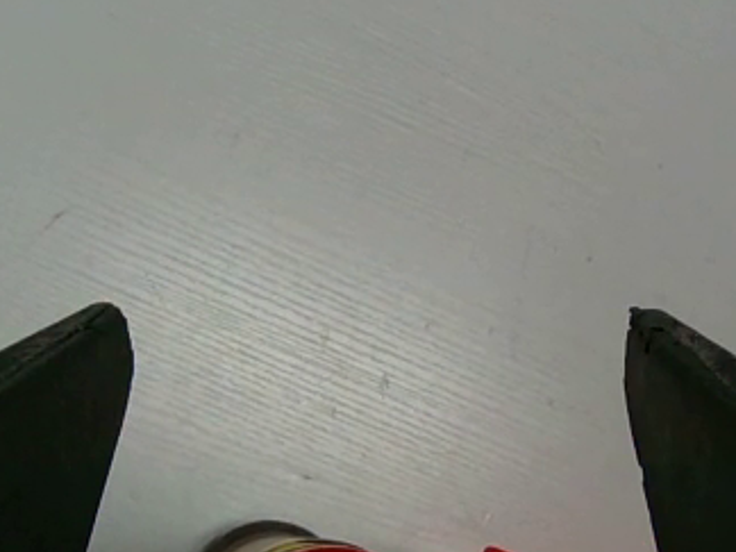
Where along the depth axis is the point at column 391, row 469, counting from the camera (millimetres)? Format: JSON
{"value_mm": 387}
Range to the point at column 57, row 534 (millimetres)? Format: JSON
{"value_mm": 123}
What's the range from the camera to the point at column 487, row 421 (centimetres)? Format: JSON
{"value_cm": 40.2}
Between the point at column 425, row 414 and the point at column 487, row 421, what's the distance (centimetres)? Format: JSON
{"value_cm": 2.9}
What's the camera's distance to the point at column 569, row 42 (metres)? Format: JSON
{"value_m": 0.452}
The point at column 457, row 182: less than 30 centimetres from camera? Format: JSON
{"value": false}
